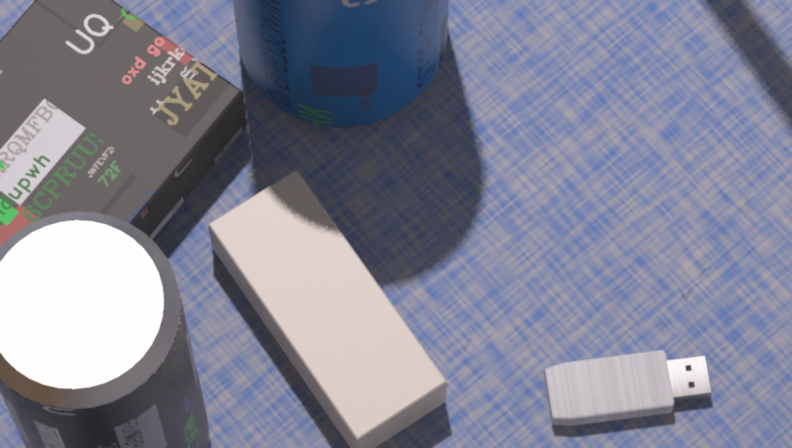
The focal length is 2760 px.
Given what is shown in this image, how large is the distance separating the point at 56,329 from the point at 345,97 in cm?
16.6

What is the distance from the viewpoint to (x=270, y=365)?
837mm

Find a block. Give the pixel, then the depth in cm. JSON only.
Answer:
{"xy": [327, 313], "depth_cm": 81.9}

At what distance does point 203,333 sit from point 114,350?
14.3cm

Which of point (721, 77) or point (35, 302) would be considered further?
point (721, 77)

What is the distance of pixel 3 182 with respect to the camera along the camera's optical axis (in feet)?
2.708

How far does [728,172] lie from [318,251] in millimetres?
133

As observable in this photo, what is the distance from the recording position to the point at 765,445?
82.9 centimetres

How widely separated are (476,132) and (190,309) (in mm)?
106

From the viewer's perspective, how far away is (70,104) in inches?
32.84

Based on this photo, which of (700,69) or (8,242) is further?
(700,69)

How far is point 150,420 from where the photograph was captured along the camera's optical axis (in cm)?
73.0

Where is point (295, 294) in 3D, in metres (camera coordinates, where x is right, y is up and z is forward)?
(-0.030, -0.021, 0.821)

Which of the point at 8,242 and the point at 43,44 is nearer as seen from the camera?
the point at 8,242

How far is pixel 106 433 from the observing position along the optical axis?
722 mm

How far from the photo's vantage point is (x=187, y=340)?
2.396ft

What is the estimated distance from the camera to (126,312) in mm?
701

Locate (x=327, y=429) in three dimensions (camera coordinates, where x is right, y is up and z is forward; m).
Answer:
(-0.021, -0.062, 0.830)
